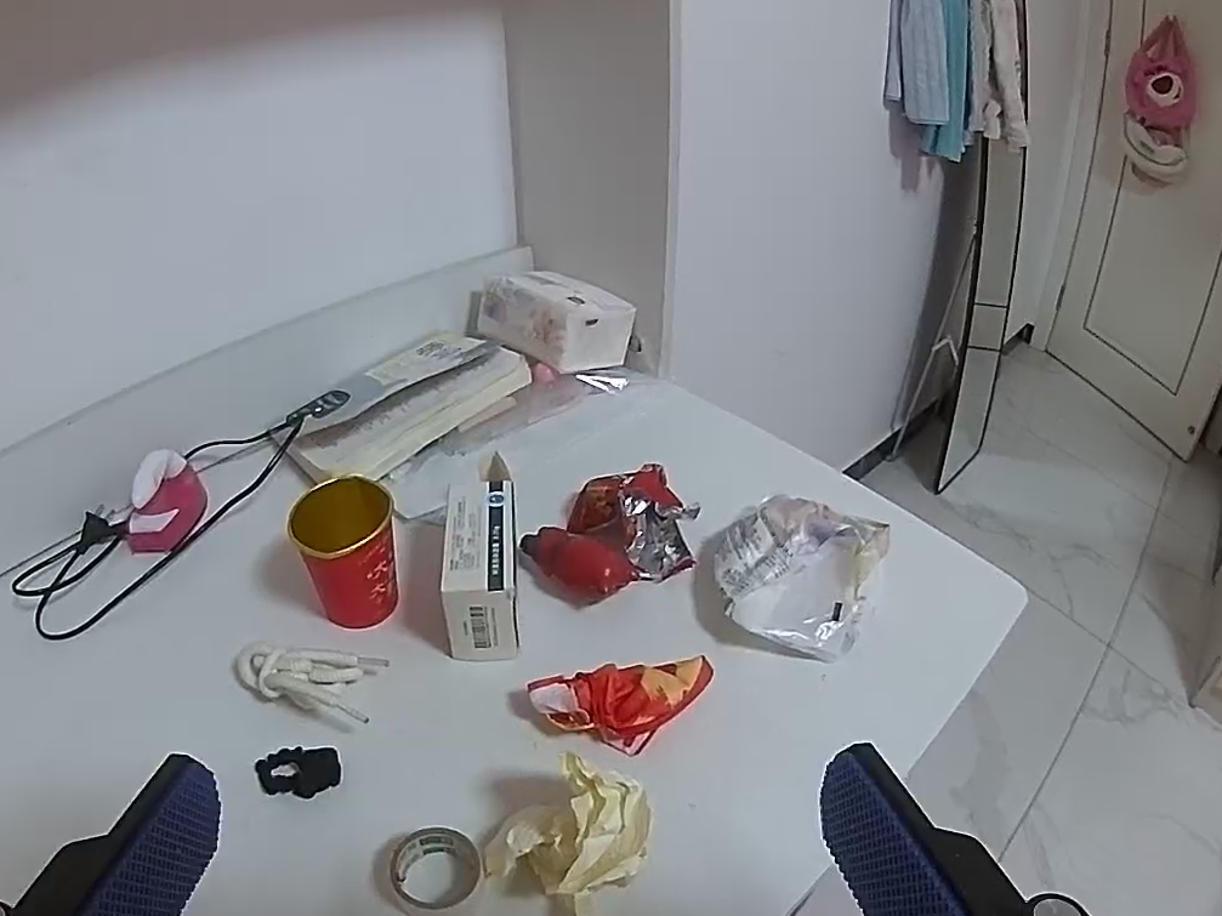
Input: To push the red wrapper away from the tape roll, should I put my hand on the left or right side of the red wrapper, as seen from the camera?
Output: Left
Input: From the viewpoint of someone looking back toward the camera, is the red wrapper left of the tape roll?
Output: Yes
